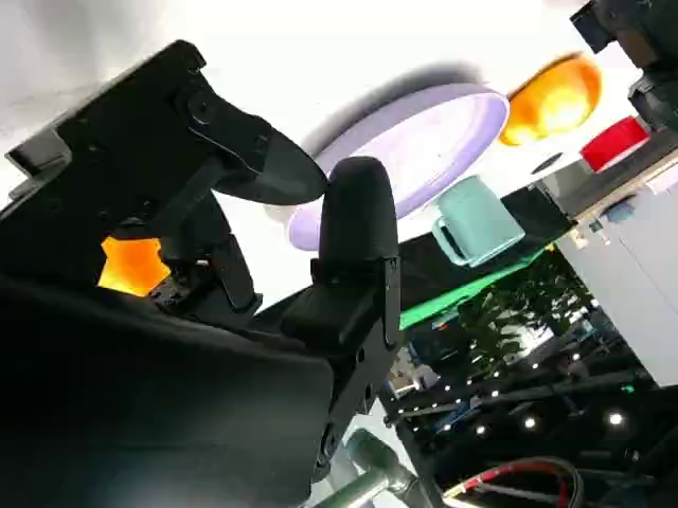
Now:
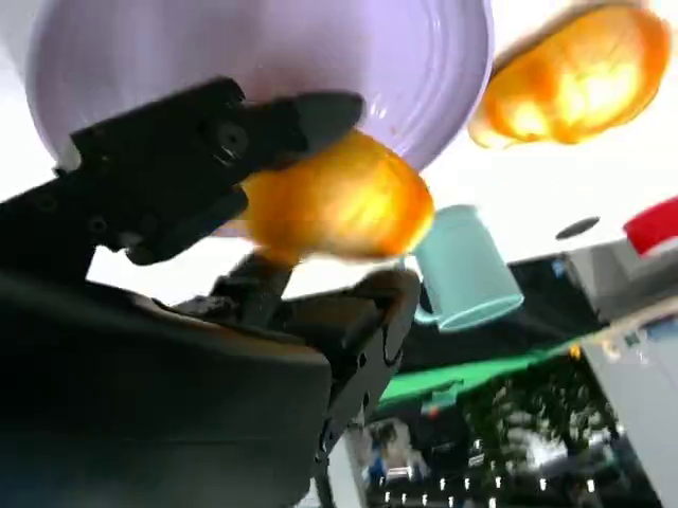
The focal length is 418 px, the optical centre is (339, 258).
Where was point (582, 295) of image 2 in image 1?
[552, 203]
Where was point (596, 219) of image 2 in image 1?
[560, 154]
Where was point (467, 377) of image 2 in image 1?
[472, 290]
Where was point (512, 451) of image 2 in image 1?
[506, 346]
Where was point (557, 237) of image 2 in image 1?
[532, 173]
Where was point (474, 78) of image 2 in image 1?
[494, 126]
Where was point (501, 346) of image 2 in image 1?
[495, 262]
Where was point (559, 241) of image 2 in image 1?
[534, 175]
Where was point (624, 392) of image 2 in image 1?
[594, 272]
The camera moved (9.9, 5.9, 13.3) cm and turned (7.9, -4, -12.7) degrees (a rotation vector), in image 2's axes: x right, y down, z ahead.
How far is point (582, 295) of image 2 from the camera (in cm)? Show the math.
Match in image 1: (552, 203)
Lens distortion: small
Corrected for the turn = (552, 203) rotated by (-7.9, 4, 12.7) degrees = (591, 313)
Disparity in y = 313 - 295 = 18 px
Pixels from centre = 313 - 258 = 55 px
Depth = (focal length × move down - pixels from centre × move ahead) / disparity = (418 × 5.9 - 55 × 13.3) / 18 = (2466.2 - 731.5) / 18 = 1734.7 / 18 = 96.4 cm
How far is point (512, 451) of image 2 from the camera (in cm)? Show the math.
Match in image 1: (506, 346)
Lens distortion: small
Corrected for the turn = (506, 346) rotated by (-7.9, 4, 12.7) degrees = (517, 453)
Disparity in x = 517 - 512 = 5 px, too small to triangulate
Estimated depth ≈ 370.7 cm
